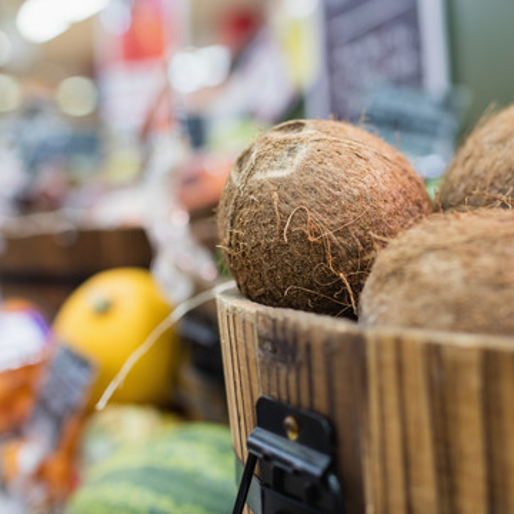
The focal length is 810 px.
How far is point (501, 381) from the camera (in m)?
0.35
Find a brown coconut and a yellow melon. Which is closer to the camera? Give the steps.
Brown coconut: pixel (503, 277), depth ≈ 37.3 cm
Yellow melon: pixel (120, 333), depth ≈ 82.6 cm
Comparison: 37.3 < 82.6
Closer: brown coconut
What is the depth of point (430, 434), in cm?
35.8
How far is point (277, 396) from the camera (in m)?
0.39
